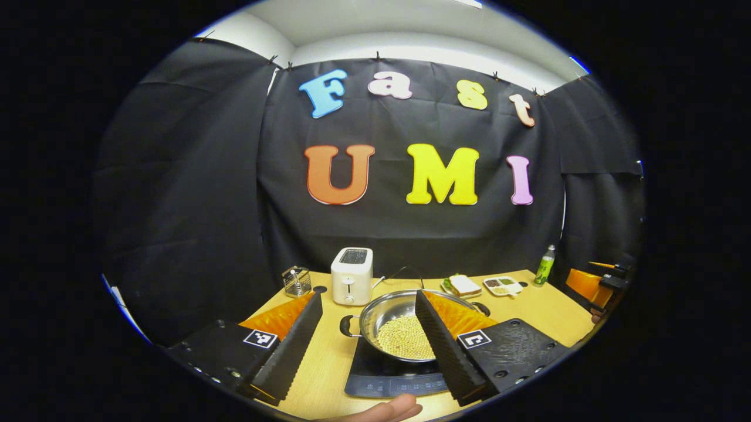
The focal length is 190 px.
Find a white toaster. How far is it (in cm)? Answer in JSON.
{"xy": [353, 261], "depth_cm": 55.8}
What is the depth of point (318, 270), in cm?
83.2
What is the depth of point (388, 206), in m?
0.797
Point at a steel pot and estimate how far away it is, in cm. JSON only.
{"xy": [389, 306], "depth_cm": 39.5}
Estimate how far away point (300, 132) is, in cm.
78.5
